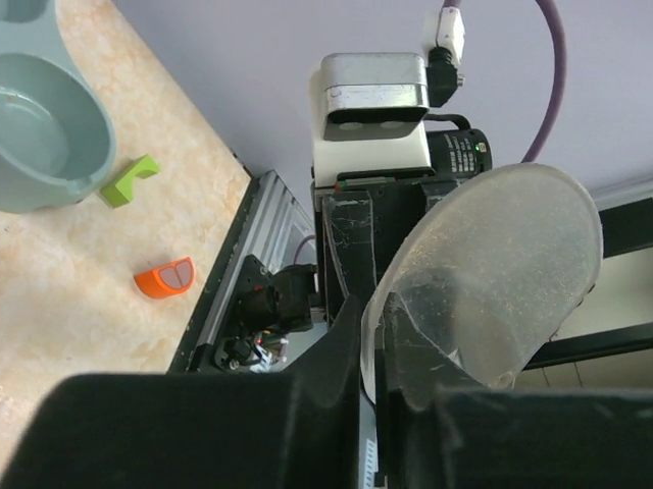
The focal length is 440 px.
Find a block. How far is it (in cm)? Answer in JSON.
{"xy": [117, 193], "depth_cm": 49.9}
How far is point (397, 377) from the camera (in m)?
0.079
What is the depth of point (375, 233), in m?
0.217
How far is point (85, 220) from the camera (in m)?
0.475
